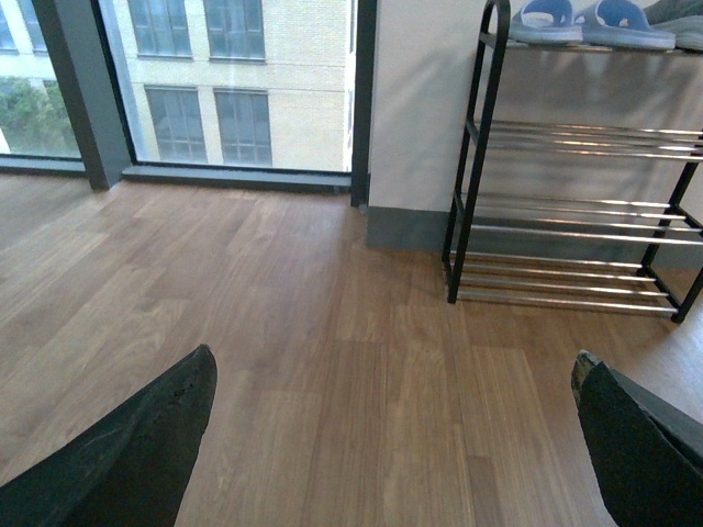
Give me the direct distance from the pale blue slides near x=593, y=20 to point x=190, y=328. Answer in metres. approximately 0.872 m
Let me know the depth of point x=190, y=328. Answer in metres. approximately 0.855 m
Checking: how far is the pale blue slides near x=593, y=20 from my camera right now? Answer in metres. approximately 0.672 m
Tell me the distance between point x=82, y=116 and point x=629, y=446. Answer in metres. approximately 1.654 m
which is nearer, point x=137, y=430 or point x=82, y=116 point x=137, y=430
Where along the depth axis is point x=629, y=446, counting from the camera? Answer in metres. approximately 0.077 m
